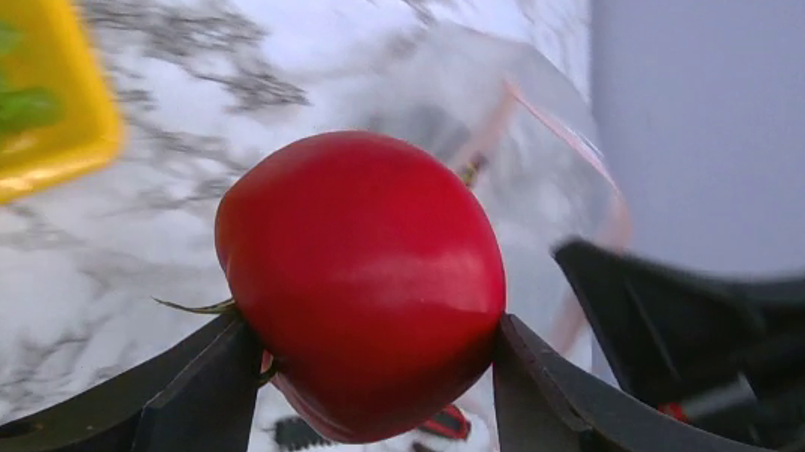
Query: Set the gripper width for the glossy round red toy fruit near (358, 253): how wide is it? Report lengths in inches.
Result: 2.2 in
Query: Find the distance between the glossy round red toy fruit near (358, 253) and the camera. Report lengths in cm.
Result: 11.9 cm
